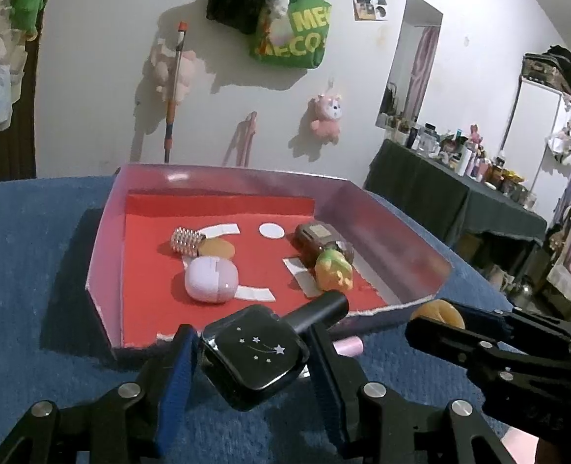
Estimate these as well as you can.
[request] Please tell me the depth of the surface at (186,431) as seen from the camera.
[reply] From where the picture was taken, the surface at (186,431) is about 14.4 centimetres away.
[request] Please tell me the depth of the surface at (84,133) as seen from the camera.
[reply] From where the picture was taken, the surface at (84,133) is about 113.4 centimetres away.
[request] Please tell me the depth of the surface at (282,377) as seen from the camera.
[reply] From where the picture was taken, the surface at (282,377) is about 9.7 centimetres away.
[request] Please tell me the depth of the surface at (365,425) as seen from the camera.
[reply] From where the picture was taken, the surface at (365,425) is about 6.6 centimetres away.
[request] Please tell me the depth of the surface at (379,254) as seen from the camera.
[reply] From where the picture was taken, the surface at (379,254) is about 38.2 centimetres away.
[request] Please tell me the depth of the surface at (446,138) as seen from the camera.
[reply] From where the picture was taken, the surface at (446,138) is about 161.2 centimetres away.
